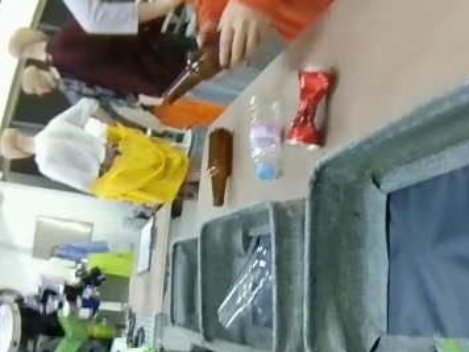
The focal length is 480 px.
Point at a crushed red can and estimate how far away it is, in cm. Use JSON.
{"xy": [316, 79], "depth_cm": 67.9}
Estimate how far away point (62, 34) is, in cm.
193.6
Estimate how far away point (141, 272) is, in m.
3.117
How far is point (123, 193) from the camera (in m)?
2.683
